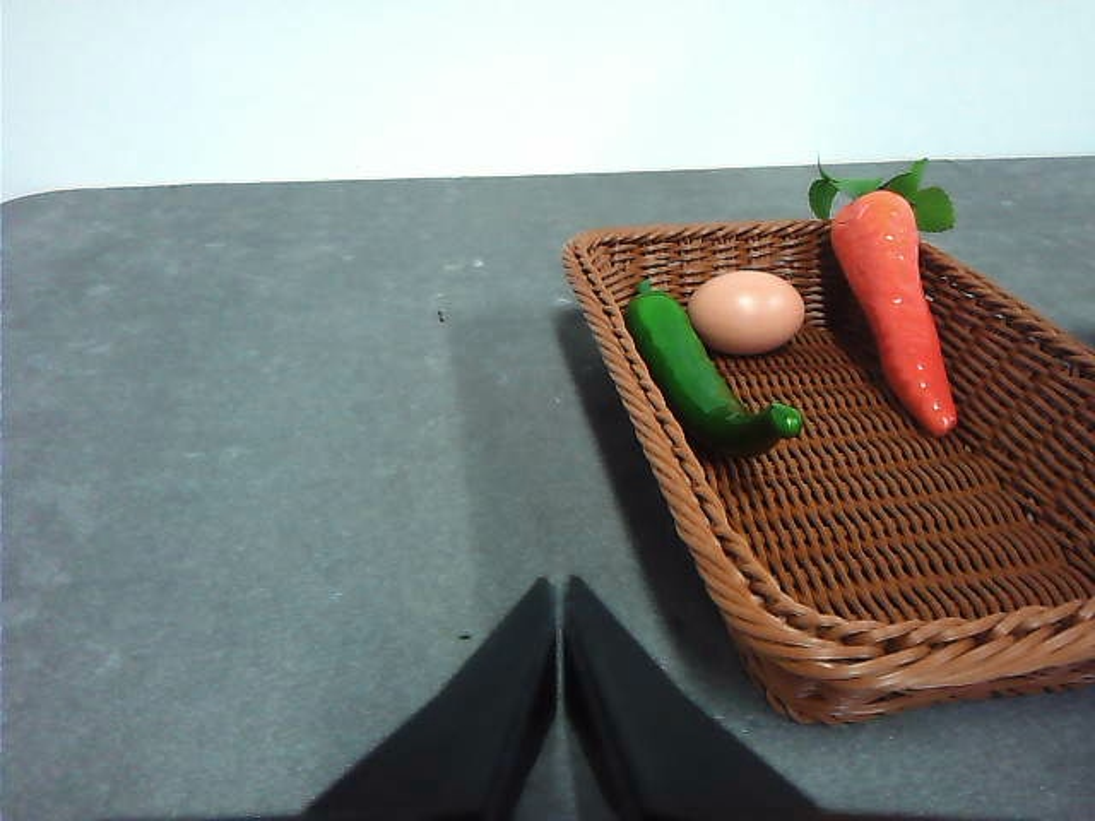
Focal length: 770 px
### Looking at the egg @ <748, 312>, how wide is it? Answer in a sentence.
The real width of the egg @ <748, 312> is roughly 0.059 m.

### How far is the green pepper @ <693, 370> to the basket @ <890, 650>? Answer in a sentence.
The real-world distance between the green pepper @ <693, 370> and the basket @ <890, 650> is approximately 0.177 m.

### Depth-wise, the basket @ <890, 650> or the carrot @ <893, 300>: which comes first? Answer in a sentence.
Between the basket @ <890, 650> and the carrot @ <893, 300>, the lens is nearest to the basket.

